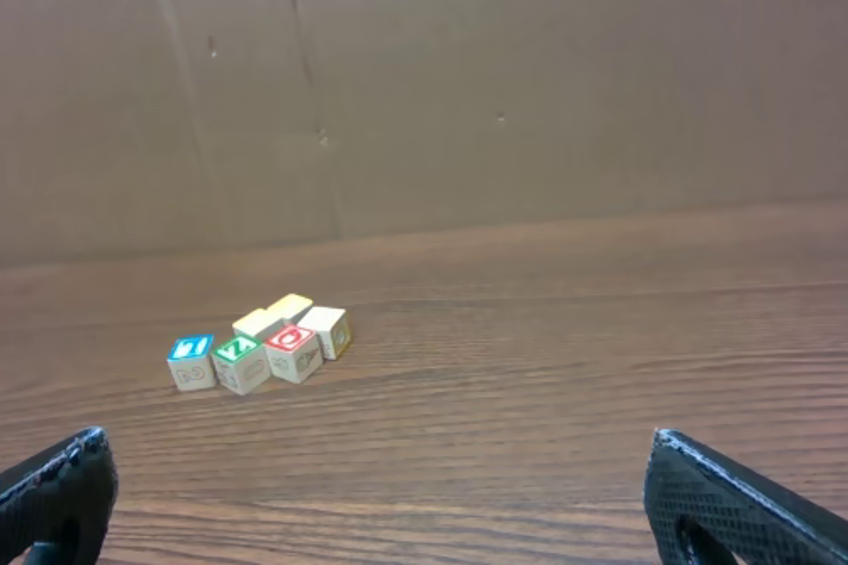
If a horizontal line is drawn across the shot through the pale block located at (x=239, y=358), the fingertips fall below it.
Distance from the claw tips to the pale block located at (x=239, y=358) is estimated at 33 centimetres.
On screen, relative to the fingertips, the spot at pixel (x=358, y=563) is lower.
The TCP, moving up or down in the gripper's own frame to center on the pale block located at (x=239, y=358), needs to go 17 centimetres down.
